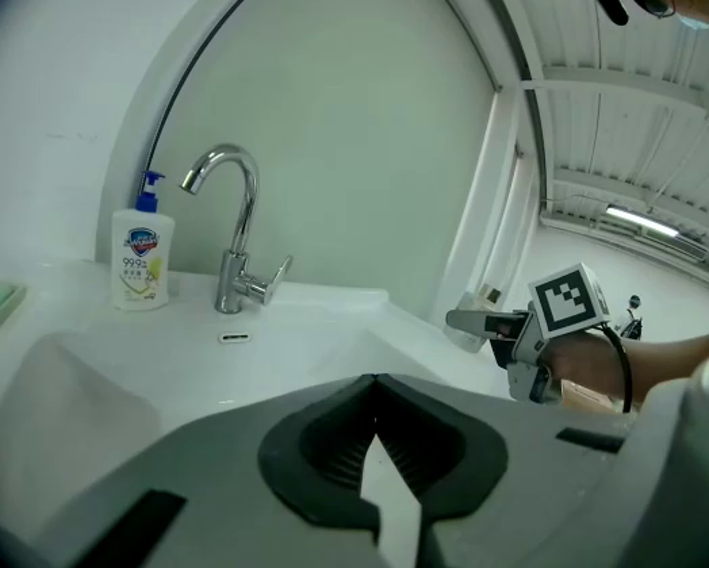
### Depth order question: does the spot at (432, 206) come after the spot at (299, 100) going away from the camera? Write 1 for yes and 0 for no.
1

### Give me the range from the camera to the chrome faucet at (232, 280). Use inches. Number only.
12.9

### Roughly how much farther back than the spot at (506, 375) is the spot at (402, 148)? Use inches. Number only.
13.0

### From the camera, how far is the spot at (301, 207)? Use inches. Number only.
22.2

### Measured from the camera, is the spot at (328, 104) farther than the spot at (387, 157)? Write 1 for yes and 0 for no.
0

### Can you measure the chrome faucet at (232, 280) to the spot at (402, 148)? Use inches. Number only.
30.8

### Using depth, how far is the spot at (506, 375) from the spot at (328, 104)? Use inches. Number only.
34.4

